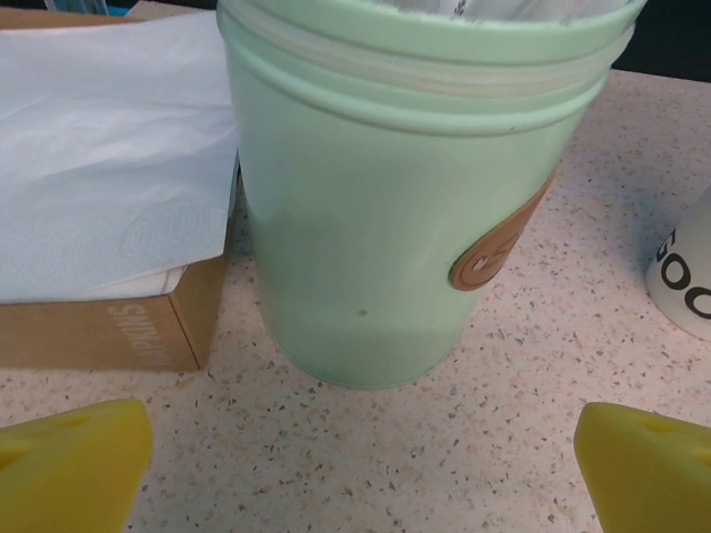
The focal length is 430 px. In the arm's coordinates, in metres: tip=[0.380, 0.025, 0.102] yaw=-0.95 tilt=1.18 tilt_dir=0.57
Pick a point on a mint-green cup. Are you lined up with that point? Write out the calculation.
Mint-green cup: at (389, 211)
Where the gripper would land, going straight down: (334, 511)
Gap right in the image ≈ 0.004 m
Gap up in the image ≈ 0.047 m
Image right, in the arm's axes = (cos(yaw), sin(yaw)) = (cos(-0.95), sin(-0.95)) = (0.582, -0.813)
Image up, in the arm's axes = (-sin(yaw), cos(yaw)) = (0.813, 0.582)
Move = gap right × image right + gap up × image up = 0.004 × (0.582, -0.813) + 0.047 × (0.813, 0.582) = (0.041, 0.024) m
Goal = tip + move = (0.380, 0.025) + (0.041, 0.024) = (0.421, 0.049) m
Length of the move = √(0.041² + 0.024²) = 0.048 m
Lined up (within 0.02 m)? 0.048 ≥ 0.02, so no
